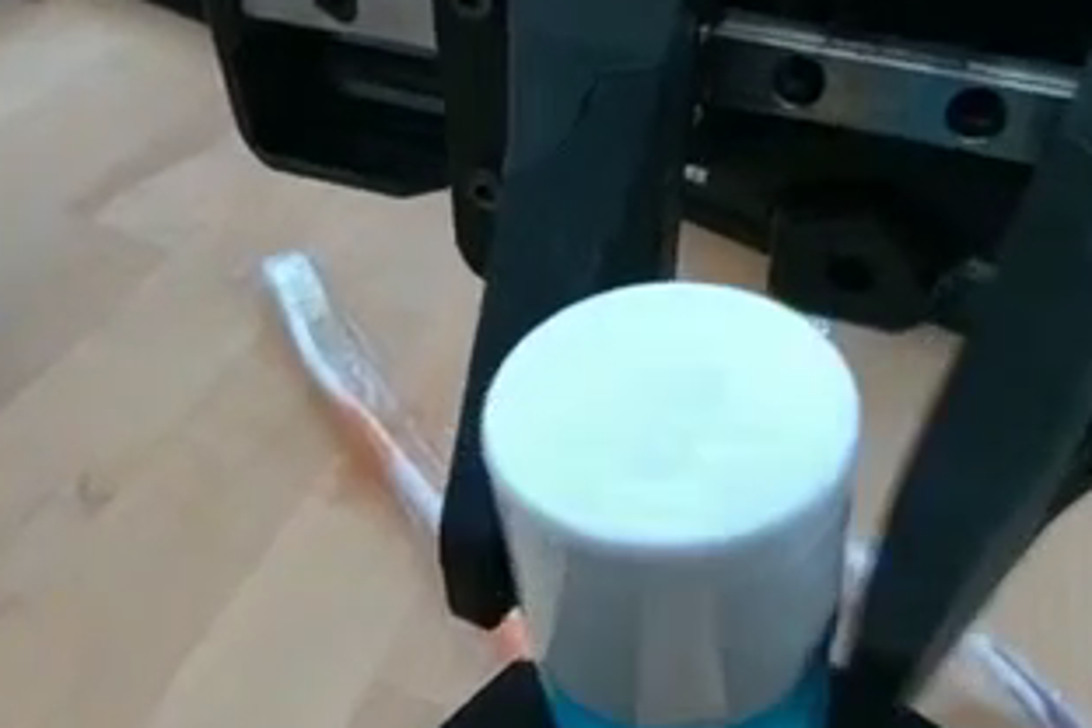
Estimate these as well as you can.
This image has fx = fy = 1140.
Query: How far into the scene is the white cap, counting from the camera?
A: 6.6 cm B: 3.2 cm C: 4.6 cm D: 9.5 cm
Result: A
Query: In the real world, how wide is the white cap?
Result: 2.0 cm.
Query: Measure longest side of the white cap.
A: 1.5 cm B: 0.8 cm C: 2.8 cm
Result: C
